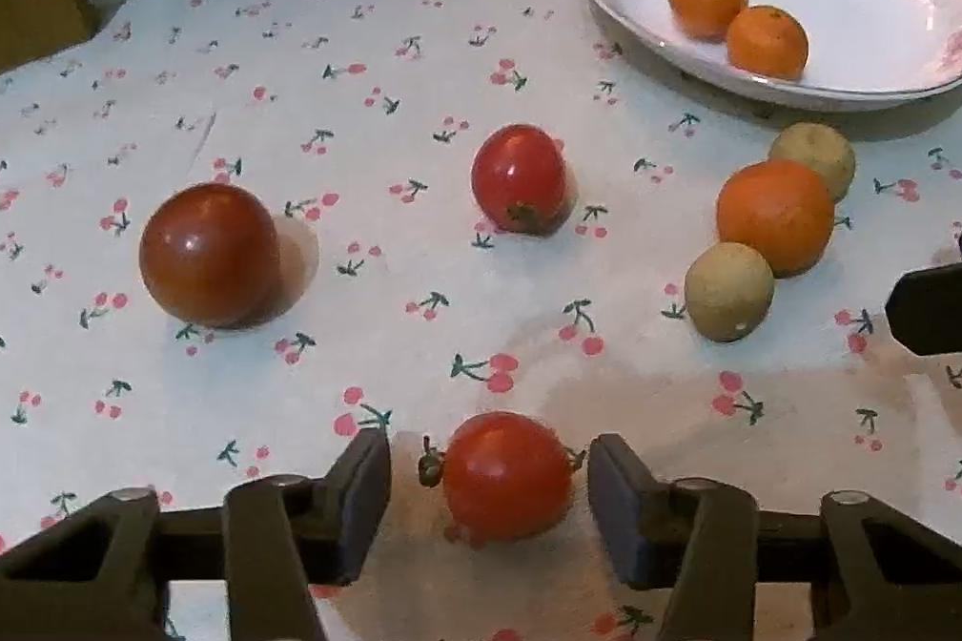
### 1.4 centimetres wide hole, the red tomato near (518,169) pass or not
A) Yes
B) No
B

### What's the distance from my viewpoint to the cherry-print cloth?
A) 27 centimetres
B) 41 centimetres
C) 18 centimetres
A

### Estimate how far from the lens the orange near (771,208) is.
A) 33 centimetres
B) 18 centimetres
B

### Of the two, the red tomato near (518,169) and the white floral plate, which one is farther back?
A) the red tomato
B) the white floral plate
B

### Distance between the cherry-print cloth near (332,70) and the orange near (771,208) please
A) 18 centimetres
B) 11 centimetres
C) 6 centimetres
A

